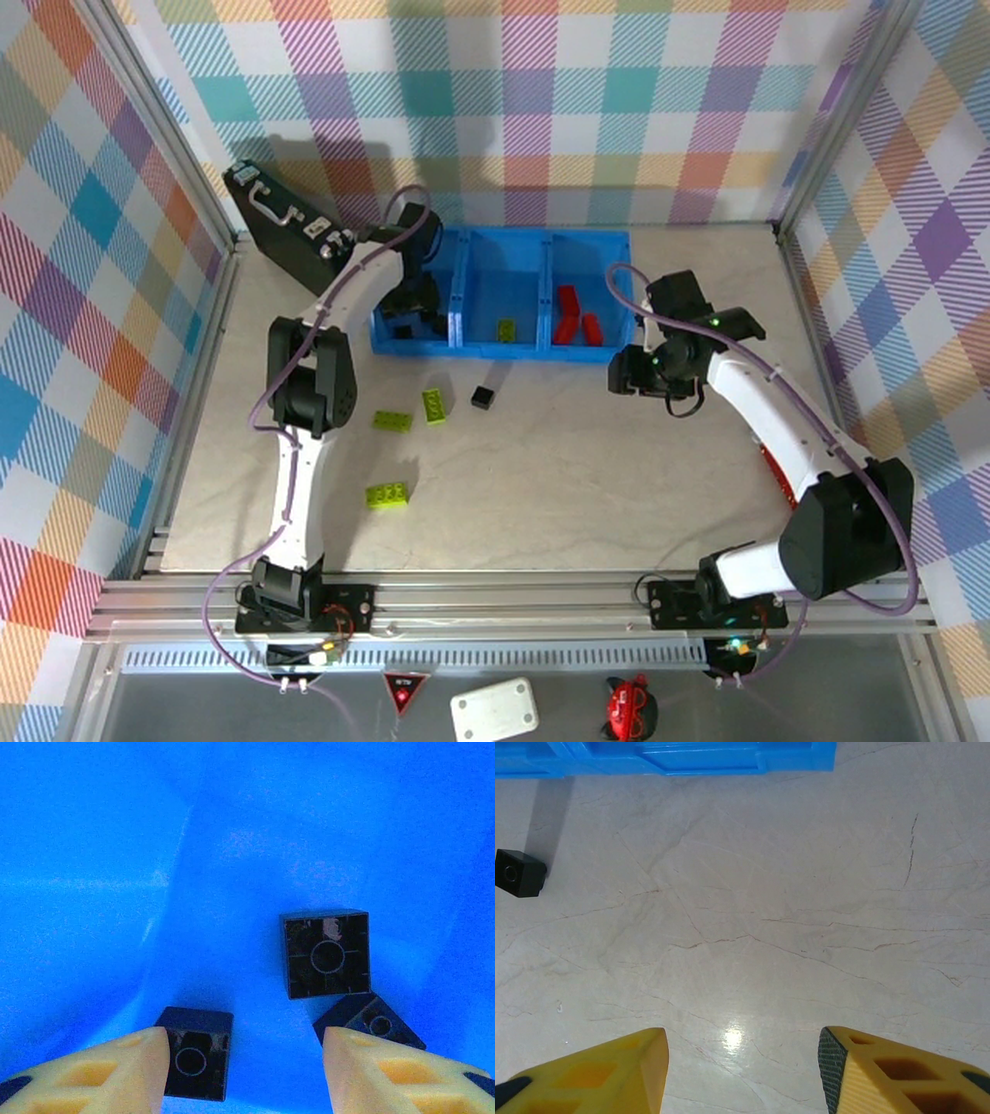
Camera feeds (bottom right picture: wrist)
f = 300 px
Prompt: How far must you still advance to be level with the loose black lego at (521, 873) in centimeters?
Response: 17.5

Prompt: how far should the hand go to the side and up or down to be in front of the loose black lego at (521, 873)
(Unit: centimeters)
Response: 18.3 left, 0.4 up

